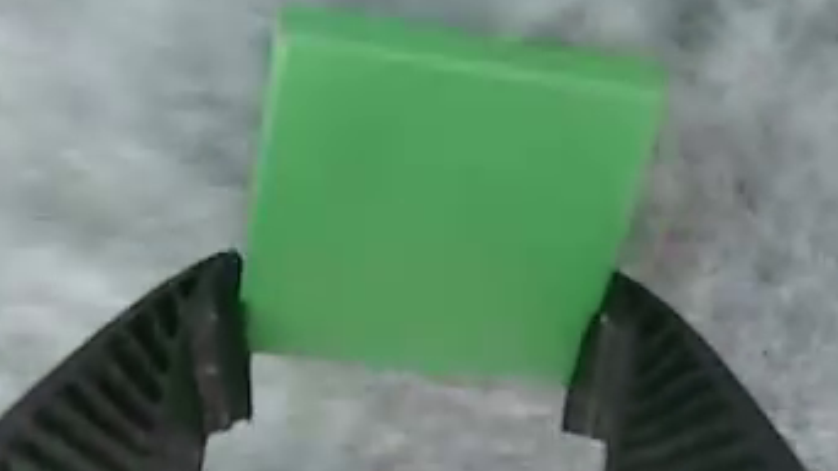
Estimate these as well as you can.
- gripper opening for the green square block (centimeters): 4
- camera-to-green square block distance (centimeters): 11
